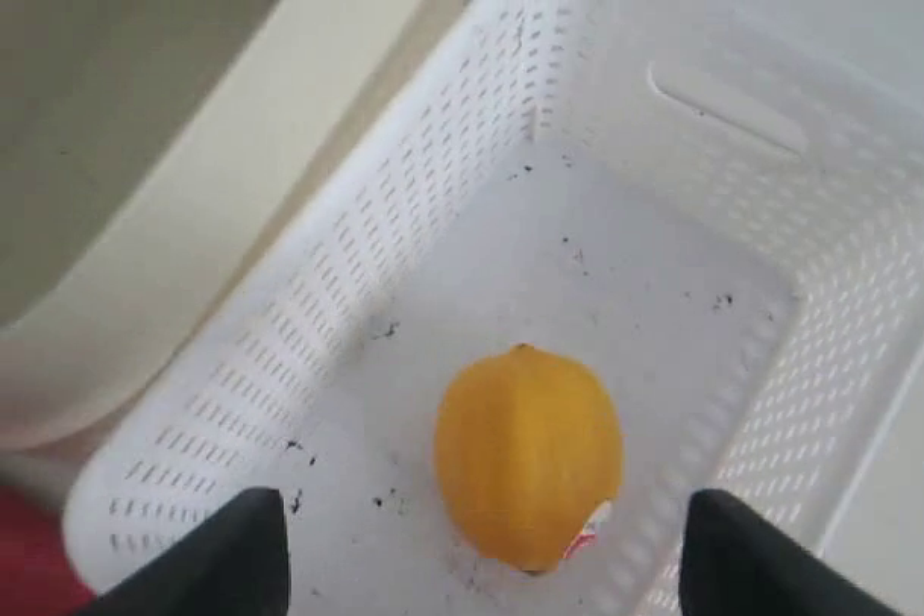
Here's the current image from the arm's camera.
Compute the lateral displacement of the lemon at (527, 431) from the center of the fingertips.
0.012 m right.
Would a 0.2 m advance of the TCP along its approach vector fall short of the lemon at (527, 431)? Yes or no?
No.
